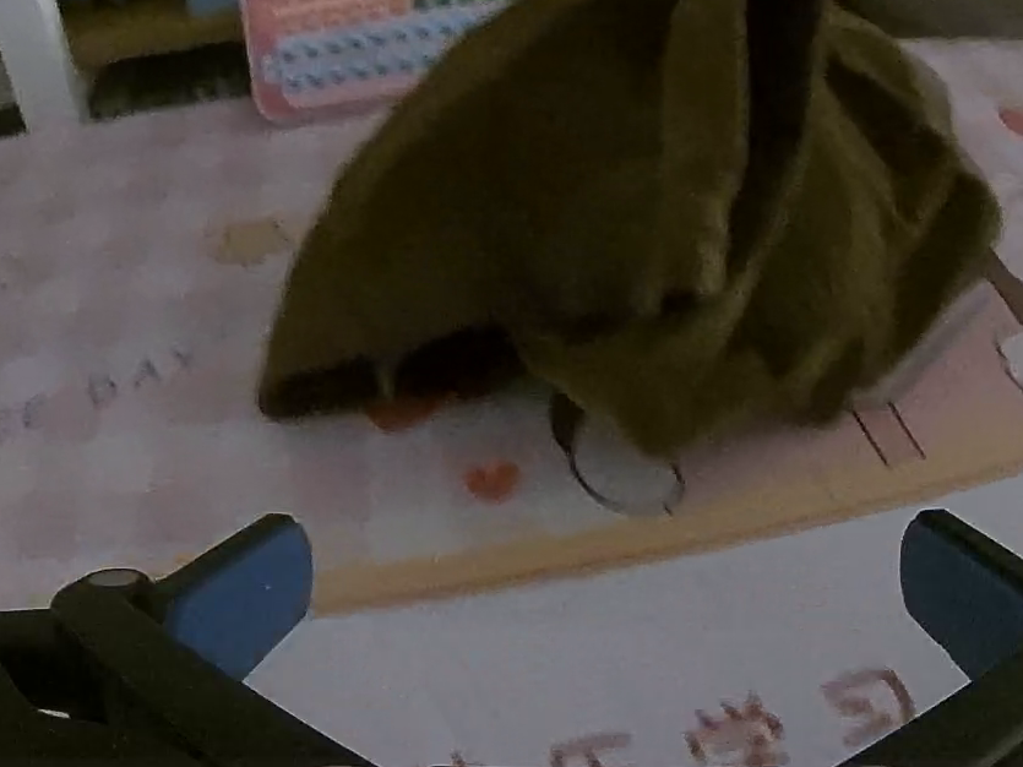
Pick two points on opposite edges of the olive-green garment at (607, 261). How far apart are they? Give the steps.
Actual span ≈ 14.0 cm
Edges: (491, 20), (694, 440)
Apparent span = √((694 − 491)² + (440 − 20)²) = 466 px
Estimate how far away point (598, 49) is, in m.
0.250
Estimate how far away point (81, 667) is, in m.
0.077
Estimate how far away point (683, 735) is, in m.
0.214
